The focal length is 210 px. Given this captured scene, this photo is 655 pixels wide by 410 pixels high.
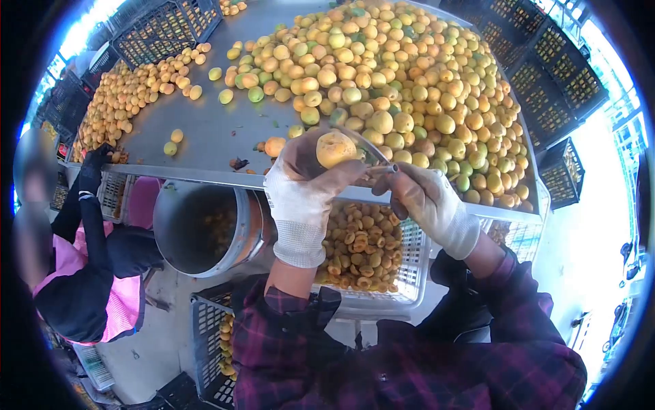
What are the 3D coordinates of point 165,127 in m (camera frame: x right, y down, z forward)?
(-0.559, -0.246, 0.488)

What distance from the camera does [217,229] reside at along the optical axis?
0.737m

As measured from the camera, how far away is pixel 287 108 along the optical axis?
0.485 metres

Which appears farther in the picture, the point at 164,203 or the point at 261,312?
the point at 164,203

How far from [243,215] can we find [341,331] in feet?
1.983

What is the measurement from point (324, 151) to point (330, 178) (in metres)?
0.032

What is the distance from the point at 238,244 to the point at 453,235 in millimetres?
441

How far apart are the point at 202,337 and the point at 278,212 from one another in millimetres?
665

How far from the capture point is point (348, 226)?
0.743 m

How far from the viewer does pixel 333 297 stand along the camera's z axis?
259mm

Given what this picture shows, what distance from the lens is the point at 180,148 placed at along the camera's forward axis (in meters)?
0.454

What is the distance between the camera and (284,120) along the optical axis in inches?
18.66

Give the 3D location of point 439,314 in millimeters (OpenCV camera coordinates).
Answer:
(231, 246, 367)

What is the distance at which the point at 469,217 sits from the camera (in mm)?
219

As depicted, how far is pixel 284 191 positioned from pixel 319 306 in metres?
0.155

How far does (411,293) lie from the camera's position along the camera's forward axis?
562mm

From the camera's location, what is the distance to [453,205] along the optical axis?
0.206 metres

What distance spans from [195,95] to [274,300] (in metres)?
0.607

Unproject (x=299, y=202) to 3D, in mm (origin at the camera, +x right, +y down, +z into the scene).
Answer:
(-35, 1, 207)
